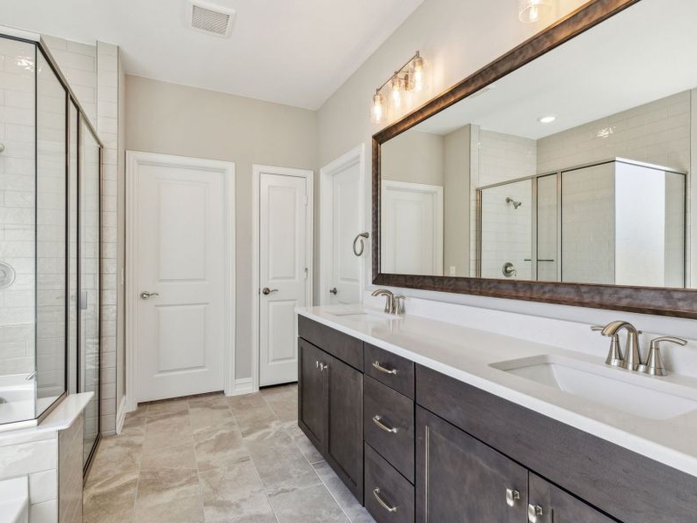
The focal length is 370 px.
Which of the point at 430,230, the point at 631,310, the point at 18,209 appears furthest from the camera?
the point at 430,230

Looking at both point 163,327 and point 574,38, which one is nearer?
point 574,38

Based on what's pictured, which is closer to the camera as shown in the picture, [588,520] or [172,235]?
[588,520]

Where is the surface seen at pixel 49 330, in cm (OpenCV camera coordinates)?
(-123, 28, 146)

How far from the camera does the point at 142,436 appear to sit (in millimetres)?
2425

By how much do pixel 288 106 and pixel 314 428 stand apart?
2794 mm

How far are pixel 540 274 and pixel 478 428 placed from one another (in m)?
0.72

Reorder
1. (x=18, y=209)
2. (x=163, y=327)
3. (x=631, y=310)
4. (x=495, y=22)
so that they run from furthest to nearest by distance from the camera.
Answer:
1. (x=163, y=327)
2. (x=495, y=22)
3. (x=18, y=209)
4. (x=631, y=310)

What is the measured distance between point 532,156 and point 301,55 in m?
1.91

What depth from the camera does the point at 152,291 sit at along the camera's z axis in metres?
2.95

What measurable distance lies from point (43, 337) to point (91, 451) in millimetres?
1168

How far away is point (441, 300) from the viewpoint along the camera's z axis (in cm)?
200

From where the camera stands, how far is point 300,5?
83.8 inches

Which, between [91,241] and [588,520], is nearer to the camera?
[588,520]

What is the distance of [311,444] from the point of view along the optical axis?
234 centimetres

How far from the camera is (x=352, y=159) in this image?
286 centimetres

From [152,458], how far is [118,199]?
1731 millimetres

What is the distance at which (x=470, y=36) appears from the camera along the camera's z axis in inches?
69.6

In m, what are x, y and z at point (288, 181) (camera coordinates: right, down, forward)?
(-0.57, -0.75, 3.43)

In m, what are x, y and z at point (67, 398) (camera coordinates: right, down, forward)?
(-1.18, 0.57, 1.49)

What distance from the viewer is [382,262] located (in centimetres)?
249

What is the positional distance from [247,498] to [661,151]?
7.20 feet

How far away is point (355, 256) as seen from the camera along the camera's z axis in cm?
288
